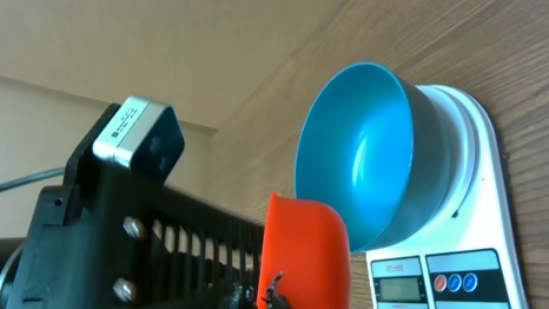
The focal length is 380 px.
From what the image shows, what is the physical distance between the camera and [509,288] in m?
0.27

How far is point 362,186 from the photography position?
400 millimetres

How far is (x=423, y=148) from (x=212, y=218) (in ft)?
0.59

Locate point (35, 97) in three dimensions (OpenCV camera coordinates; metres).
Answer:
(-0.588, -0.140, 0.933)

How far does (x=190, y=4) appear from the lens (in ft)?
1.97

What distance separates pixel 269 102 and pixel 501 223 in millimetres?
550

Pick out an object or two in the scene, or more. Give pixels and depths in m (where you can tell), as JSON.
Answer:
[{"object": "flat white rectangular scale", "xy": [482, 304], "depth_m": 0.287}, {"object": "smooth red plastic scoop", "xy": [308, 271]}]

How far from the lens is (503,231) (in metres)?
0.28

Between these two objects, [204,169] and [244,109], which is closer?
[244,109]

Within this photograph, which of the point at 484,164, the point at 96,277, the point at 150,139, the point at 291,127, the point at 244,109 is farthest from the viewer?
the point at 244,109

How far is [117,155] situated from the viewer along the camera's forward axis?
0.17 meters

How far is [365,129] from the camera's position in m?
0.40

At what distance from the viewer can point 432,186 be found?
0.28m

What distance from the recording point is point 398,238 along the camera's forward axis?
0.985ft

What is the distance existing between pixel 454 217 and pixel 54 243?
0.958 feet

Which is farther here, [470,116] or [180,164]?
[180,164]

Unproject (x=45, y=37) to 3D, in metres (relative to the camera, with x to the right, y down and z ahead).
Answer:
(-0.417, -0.213, 0.694)

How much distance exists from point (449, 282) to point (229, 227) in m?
0.24
